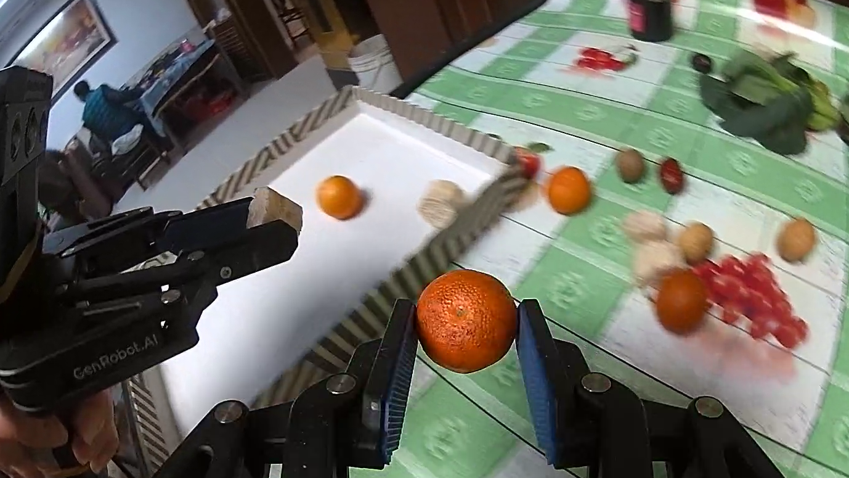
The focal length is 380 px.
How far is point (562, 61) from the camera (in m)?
0.382
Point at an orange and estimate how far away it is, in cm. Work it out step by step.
Location: (464, 312)
Edge pixels: (466, 269), (466, 372)
Size in the image = 372 - 269 = 103 px
Actual size ≈ 3.2 cm
Distance = focal length × actual size / size in the image = 380 × 3.2 / 103 = 11.8 cm
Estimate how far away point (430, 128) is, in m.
0.311
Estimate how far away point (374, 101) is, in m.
0.361
